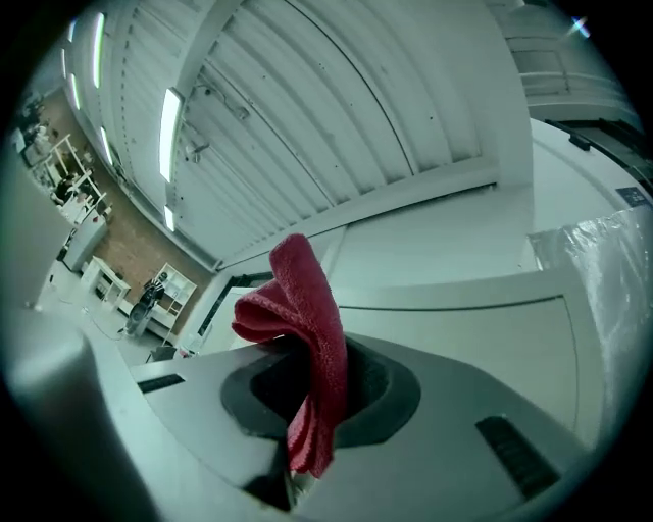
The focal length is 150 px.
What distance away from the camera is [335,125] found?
2.796ft

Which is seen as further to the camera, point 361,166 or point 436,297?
point 361,166

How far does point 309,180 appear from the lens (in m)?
1.263

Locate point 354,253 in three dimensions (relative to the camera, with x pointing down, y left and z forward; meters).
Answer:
(-0.026, -0.190, 1.030)

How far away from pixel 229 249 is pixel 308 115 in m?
3.300

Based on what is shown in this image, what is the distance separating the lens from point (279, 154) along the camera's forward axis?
1129mm

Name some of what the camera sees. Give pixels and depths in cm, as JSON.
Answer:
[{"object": "cloth", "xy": [305, 315], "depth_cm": 7.4}]

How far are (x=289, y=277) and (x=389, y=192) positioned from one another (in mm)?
1129

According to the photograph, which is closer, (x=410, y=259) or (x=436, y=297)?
(x=436, y=297)

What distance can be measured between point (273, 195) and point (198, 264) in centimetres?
414.9

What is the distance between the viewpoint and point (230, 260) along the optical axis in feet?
11.410

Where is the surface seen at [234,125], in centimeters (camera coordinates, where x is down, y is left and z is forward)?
(-114.2, 80.1, 96.8)

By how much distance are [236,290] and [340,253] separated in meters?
0.751

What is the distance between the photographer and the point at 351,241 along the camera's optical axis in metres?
1.135

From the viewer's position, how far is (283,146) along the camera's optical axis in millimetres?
1058

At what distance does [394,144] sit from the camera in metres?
0.821

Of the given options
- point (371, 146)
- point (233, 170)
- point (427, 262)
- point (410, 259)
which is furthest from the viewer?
point (233, 170)

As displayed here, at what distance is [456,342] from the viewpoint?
100 millimetres
